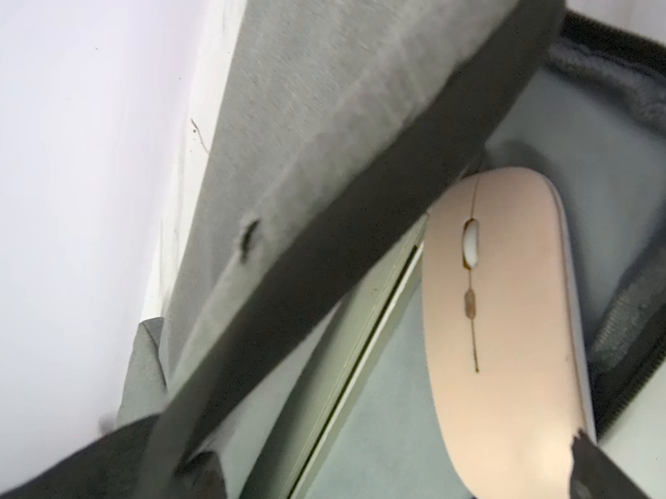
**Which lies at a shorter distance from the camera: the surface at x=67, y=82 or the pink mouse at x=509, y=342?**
The pink mouse at x=509, y=342 is closest.

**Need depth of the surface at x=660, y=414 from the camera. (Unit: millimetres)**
It's 129 millimetres away.

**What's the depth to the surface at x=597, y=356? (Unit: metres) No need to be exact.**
The depth is 0.13 metres.

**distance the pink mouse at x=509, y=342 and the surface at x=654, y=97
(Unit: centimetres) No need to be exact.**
They're about 8 centimetres apart.

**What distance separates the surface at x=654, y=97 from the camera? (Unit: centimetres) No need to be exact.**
It's about 11 centimetres away.

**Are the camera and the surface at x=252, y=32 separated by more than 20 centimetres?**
Yes

